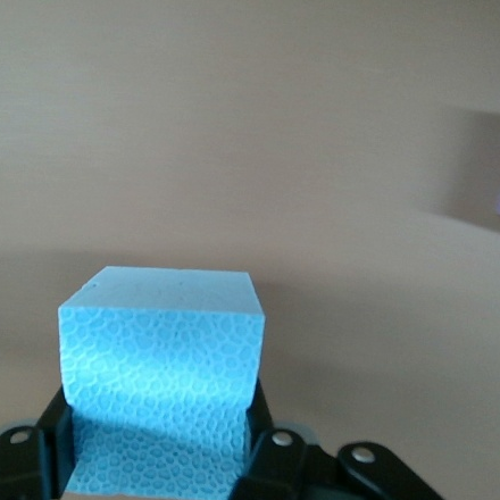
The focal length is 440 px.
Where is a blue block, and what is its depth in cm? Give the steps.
Location: (163, 343)
Edges: (61, 379), (253, 388)
Span in the image = √((253 − 61)² + (388 − 379)²) = 192 px
Physical span ≈ 5.7 cm
Distance = focal length × physical span ÷ span in the image = 440 × 5.7 ÷ 192 = 13.1 cm
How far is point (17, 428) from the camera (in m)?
0.119
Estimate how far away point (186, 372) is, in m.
0.128
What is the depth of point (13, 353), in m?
0.253
